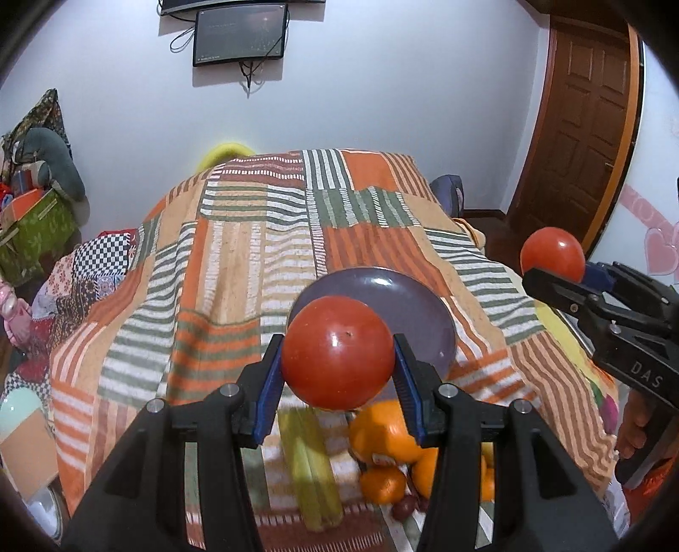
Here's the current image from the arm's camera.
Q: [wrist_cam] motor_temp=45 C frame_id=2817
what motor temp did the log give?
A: 45 C
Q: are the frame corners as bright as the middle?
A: No, the corners are dark from vignetting.
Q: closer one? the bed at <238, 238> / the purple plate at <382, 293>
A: The purple plate
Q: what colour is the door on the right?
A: The door is brown.
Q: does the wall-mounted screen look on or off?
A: It looks off, the screen is dark.
